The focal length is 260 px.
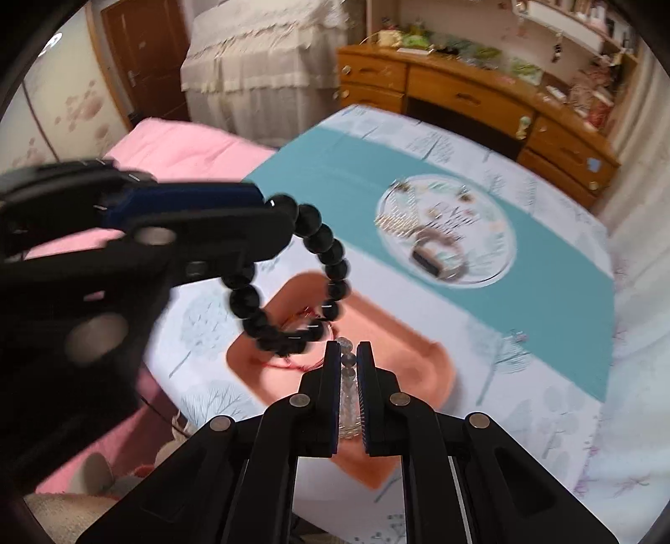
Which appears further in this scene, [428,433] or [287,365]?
[287,365]

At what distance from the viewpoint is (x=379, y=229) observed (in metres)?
0.33

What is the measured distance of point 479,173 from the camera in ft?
1.27

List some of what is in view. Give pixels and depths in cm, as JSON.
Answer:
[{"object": "peach tray", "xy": [423, 368], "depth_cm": 24.5}]

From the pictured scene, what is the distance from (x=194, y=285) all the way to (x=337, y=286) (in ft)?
0.85

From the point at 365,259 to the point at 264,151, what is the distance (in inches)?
23.31

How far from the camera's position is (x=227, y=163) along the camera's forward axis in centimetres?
64.2

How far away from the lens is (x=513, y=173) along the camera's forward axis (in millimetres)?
395

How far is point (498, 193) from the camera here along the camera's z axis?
365 millimetres

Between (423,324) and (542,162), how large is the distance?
0.88 m

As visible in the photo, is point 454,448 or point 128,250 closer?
point 128,250

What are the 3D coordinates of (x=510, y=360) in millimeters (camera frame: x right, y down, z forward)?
(188, 82, 243)

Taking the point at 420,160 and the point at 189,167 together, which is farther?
the point at 189,167

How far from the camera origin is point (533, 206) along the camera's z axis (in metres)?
0.35

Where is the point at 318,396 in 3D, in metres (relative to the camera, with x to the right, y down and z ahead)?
(-0.010, 0.038, 0.085)

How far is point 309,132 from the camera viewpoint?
46.4cm

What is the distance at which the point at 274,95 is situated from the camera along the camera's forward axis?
104.1 centimetres

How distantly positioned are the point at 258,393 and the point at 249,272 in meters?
0.15
